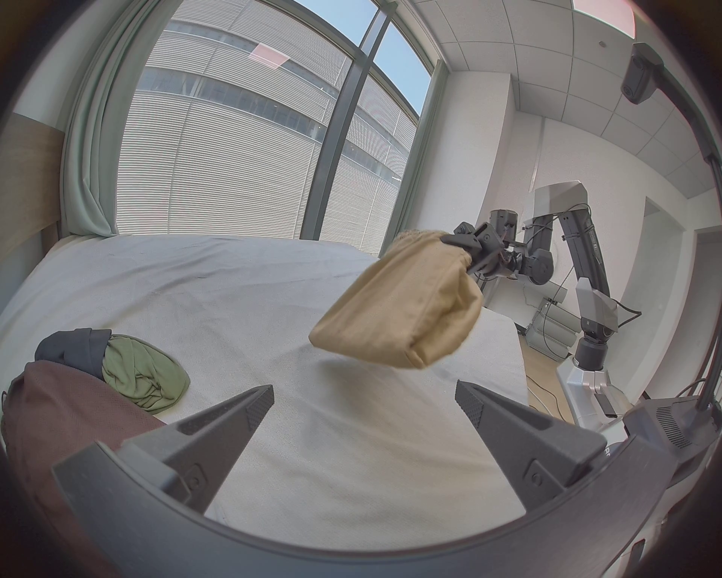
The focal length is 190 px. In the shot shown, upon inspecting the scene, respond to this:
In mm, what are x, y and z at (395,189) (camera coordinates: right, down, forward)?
(385, -1119, 2008)

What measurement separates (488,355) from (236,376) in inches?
25.96

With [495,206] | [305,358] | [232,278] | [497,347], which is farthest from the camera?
[495,206]

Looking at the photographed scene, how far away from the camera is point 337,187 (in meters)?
1.496

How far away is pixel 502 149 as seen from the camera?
160.1cm

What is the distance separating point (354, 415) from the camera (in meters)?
0.258

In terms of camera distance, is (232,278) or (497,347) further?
(497,347)

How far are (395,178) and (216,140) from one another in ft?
5.672

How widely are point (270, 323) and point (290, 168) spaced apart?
1.291m

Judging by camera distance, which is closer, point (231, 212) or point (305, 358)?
point (305, 358)

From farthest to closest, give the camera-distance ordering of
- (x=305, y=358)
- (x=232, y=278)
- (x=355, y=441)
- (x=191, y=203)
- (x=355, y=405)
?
1. (x=191, y=203)
2. (x=232, y=278)
3. (x=305, y=358)
4. (x=355, y=405)
5. (x=355, y=441)

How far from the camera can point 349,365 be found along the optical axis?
1.161 ft

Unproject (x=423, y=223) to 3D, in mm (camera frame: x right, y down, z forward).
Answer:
(690, -728, 2024)

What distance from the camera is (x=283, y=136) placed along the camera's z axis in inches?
41.45

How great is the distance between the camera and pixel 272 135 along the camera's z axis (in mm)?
1001

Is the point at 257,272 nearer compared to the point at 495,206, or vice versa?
the point at 257,272

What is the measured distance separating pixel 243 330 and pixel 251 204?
1122mm

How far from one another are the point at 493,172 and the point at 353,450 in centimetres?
244.8

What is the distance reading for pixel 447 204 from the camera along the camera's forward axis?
1.854m

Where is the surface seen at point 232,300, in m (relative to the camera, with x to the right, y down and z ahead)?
(-0.312, 0.027, 0.421)

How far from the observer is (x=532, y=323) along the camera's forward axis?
1941mm

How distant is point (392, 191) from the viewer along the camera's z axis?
1996mm

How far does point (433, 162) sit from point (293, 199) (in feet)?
5.117
